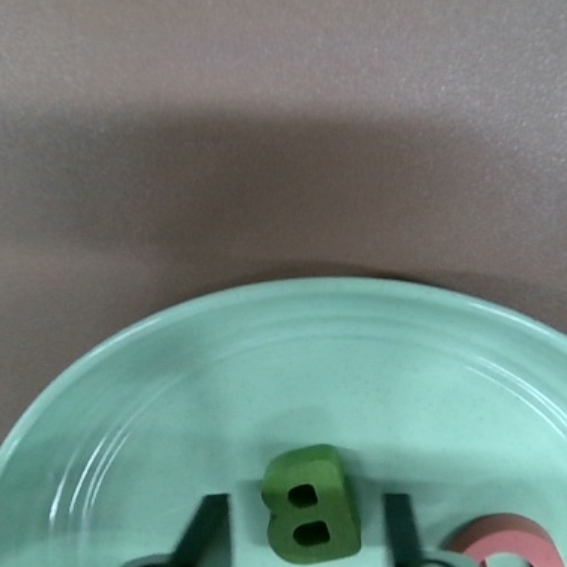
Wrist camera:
1. So how far away from us is the plate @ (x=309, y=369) in this picture?
5.9 in
2. What three-part shift, in the hand's frame, reaches the red letter?
right by 2.2 in, down by 0.1 in, back by 0.4 in
3. What up/down adjustment of the end effector, in its own frame, centers it on the plate?
up by 1.8 in
